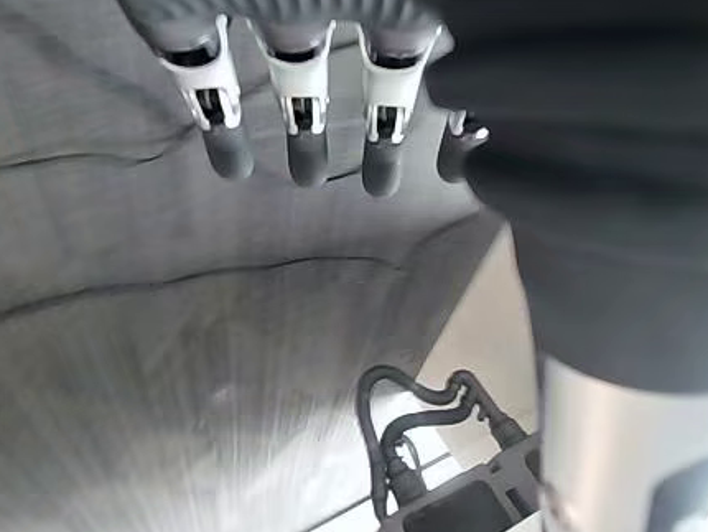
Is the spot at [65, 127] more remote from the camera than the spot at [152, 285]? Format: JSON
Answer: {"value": false}
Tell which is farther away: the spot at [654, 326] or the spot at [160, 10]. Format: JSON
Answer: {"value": "spot at [160, 10]"}
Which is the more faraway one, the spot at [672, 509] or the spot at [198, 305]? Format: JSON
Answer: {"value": "spot at [198, 305]"}
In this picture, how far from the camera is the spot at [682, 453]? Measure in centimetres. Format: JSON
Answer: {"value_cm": 7.5}
